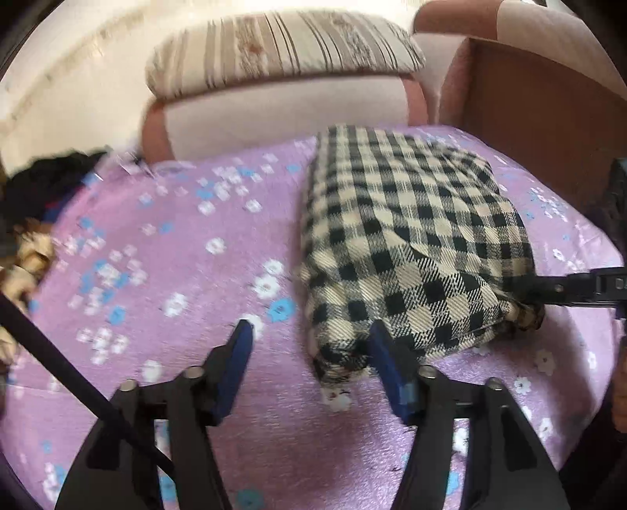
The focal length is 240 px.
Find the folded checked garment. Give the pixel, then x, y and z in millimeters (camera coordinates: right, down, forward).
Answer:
[407,243], at (66, -12, 156)

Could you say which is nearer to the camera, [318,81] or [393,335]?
[393,335]

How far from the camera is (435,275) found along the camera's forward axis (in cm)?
13.7

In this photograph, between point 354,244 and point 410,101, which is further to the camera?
point 410,101

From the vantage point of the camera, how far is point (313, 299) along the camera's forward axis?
0.529ft

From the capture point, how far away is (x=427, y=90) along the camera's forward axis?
533mm

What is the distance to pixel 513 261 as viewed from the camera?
14.2 cm

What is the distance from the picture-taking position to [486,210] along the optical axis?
0.166 m

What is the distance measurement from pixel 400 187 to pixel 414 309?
0.115 m

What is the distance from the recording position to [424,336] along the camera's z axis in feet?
0.419

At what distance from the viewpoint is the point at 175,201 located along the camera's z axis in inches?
13.41

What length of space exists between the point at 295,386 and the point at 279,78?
576mm

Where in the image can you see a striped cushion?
[282, 51]

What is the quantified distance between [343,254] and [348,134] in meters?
0.217

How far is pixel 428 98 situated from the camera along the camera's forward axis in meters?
0.548

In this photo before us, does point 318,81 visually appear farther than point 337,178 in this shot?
Yes

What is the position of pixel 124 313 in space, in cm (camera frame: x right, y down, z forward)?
(-19.7, 5.4, 19.3)

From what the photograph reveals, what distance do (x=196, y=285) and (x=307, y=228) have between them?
0.396 feet

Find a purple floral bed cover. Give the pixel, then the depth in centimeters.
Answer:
(164, 274), 22.9 centimeters

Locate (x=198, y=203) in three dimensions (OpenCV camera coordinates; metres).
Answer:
(-0.171, -0.088, 0.328)
